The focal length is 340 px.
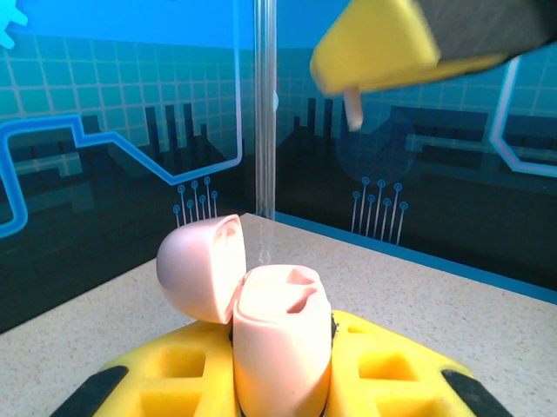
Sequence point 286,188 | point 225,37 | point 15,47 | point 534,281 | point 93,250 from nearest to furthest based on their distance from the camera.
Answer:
point 15,47 → point 93,250 → point 534,281 → point 225,37 → point 286,188

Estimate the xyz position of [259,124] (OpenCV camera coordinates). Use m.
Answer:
(-0.047, -0.211, 0.856)

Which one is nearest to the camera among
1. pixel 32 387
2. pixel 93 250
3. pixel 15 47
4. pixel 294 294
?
pixel 294 294

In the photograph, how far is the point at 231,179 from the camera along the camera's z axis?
0.83 metres

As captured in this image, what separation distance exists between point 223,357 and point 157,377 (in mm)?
13

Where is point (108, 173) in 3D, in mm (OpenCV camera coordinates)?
(-291, -59, 575)

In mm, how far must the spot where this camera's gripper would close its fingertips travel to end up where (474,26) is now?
107

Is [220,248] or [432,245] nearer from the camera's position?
[220,248]

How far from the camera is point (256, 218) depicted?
0.88 metres

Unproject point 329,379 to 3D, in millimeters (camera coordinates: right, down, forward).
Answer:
(10, 34, 66)

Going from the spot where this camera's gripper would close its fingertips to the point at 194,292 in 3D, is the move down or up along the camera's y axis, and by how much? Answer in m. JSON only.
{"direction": "up", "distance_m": 0.017}

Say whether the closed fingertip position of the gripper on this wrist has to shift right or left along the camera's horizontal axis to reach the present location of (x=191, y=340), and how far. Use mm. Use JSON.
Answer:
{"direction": "left", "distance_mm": 20}

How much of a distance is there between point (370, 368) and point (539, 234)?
27.51 inches

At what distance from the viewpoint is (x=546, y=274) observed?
611 mm

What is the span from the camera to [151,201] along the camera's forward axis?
65.9 cm

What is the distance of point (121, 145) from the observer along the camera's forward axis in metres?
0.58

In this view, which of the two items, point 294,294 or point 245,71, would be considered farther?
point 245,71

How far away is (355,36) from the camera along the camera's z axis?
0.11 m

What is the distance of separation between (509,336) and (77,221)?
0.69 meters

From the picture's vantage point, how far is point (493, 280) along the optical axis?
25.33 inches

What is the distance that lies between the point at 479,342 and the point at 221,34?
0.73 meters

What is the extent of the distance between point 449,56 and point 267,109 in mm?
765

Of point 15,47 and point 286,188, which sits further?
point 286,188

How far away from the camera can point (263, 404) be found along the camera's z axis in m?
0.06

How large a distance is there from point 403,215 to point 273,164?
0.35 meters

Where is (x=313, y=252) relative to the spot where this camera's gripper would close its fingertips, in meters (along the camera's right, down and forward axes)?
(0.073, 0.060, 0.626)

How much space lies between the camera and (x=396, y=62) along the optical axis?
0.359ft
